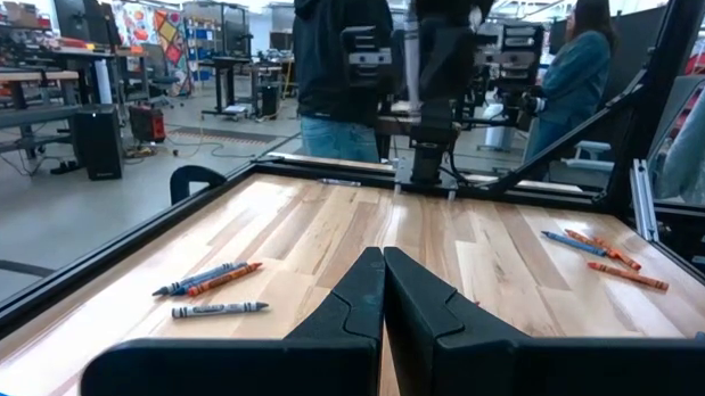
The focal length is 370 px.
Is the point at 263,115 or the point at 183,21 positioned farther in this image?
the point at 263,115

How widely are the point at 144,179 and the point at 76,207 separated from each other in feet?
2.417

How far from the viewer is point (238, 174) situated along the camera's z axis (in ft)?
2.426

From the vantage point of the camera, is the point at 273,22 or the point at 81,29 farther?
the point at 273,22

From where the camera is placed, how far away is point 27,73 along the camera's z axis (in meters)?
2.974

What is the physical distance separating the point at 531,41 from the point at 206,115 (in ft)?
19.270

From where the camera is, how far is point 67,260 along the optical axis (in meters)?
2.039

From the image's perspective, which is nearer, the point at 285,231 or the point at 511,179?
the point at 285,231

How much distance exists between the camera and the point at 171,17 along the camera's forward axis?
15.085ft

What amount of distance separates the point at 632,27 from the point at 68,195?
13.584ft

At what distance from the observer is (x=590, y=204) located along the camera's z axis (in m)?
0.715

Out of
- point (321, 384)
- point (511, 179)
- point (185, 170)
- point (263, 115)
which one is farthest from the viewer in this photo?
point (263, 115)

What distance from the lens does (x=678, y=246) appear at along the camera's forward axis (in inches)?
27.62

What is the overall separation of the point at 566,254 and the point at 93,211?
3079 mm

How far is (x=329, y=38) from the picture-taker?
1.051 meters

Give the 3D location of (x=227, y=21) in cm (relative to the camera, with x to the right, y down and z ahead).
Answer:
(-156.5, -220.9, 459.4)

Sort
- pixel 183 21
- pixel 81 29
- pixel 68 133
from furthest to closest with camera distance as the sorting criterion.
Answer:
pixel 183 21 → pixel 81 29 → pixel 68 133

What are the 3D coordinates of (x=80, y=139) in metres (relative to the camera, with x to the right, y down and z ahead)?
(-2.407, -0.518, 3.224)

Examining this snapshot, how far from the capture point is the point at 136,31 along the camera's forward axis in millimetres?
4454

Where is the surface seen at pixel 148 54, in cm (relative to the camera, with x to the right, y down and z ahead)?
(-254.0, -179.3, 456.4)

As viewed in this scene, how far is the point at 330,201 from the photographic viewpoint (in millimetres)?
680

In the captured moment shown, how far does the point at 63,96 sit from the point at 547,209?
423.3 cm

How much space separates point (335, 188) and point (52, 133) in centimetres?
421.1
